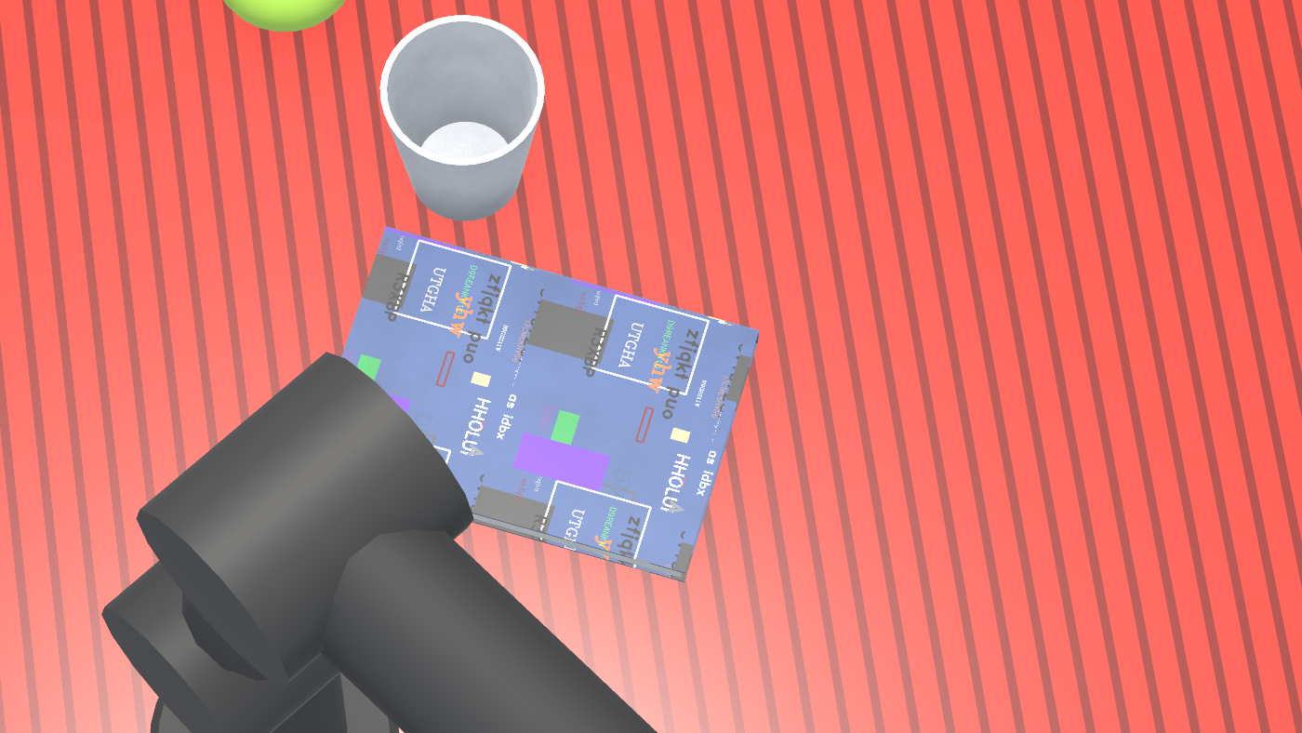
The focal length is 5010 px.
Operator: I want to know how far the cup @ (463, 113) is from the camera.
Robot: Estimated at 2.27 m.
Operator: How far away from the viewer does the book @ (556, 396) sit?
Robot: Approximately 2.22 m.
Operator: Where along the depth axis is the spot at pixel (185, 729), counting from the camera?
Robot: 2.14 m.
